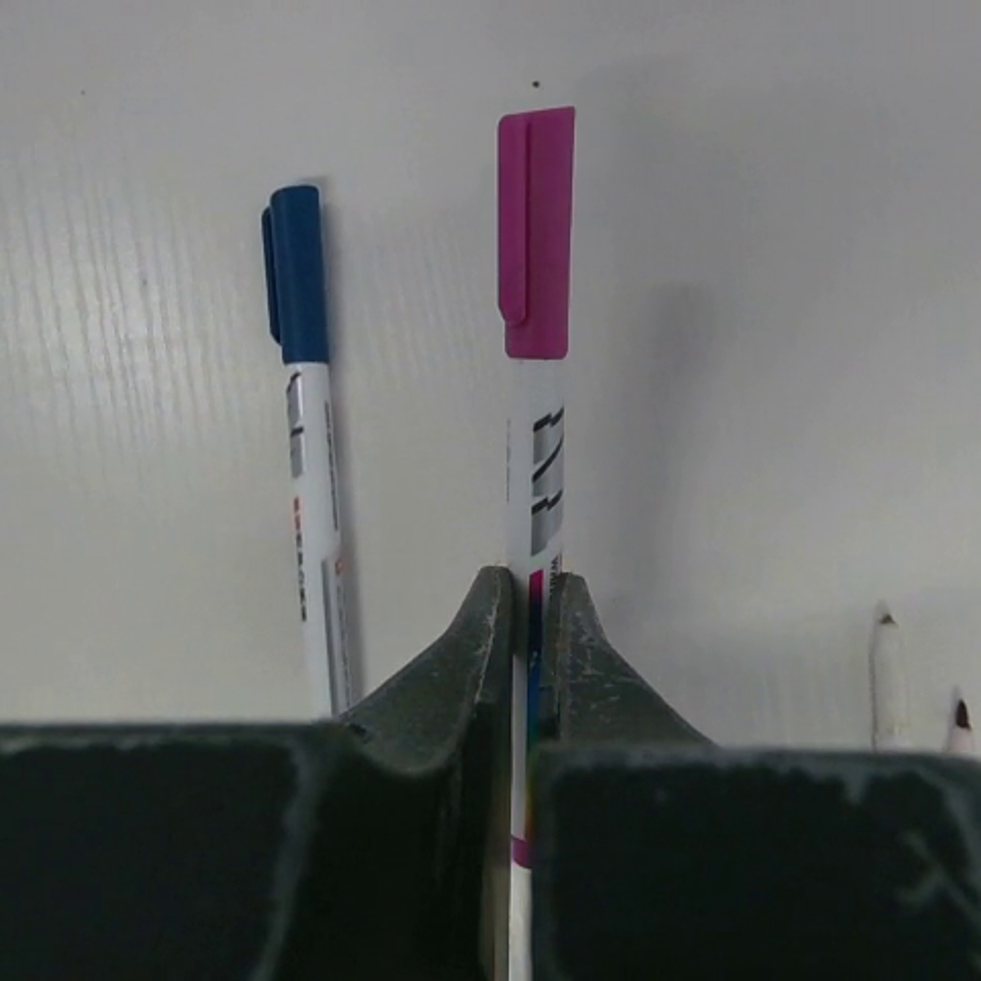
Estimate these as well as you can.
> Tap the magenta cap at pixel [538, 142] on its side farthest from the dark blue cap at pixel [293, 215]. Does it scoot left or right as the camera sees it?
left
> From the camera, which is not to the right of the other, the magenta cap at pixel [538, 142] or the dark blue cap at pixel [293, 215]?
the dark blue cap
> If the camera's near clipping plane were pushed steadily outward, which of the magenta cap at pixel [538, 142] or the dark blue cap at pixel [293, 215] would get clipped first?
the magenta cap
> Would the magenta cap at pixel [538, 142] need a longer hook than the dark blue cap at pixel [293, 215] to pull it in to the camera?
no
